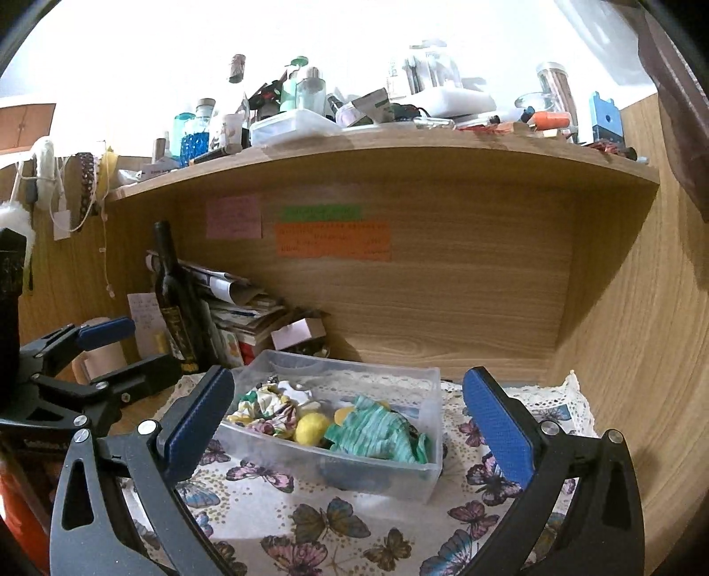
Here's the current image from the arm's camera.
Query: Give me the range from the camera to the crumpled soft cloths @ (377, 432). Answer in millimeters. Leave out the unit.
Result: 247
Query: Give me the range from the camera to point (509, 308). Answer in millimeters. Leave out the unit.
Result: 398
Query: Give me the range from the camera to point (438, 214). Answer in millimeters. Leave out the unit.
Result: 393
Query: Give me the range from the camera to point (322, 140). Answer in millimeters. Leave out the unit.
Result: 204
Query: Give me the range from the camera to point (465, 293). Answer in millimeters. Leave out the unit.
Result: 416
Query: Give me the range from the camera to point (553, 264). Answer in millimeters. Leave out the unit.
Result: 354
